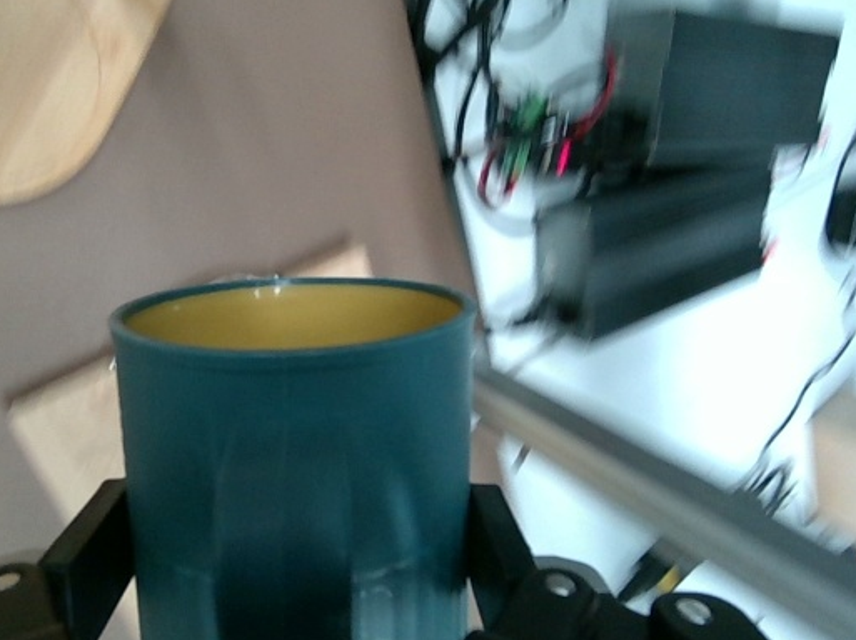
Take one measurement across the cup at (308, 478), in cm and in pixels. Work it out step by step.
Actual size ≈ 6.6 cm
Endpoints: (127, 478), (468, 478)
Size in the image = 468 - 127 = 341 px
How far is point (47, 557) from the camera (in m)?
0.12
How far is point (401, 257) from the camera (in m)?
0.48
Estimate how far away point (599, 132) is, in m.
0.52
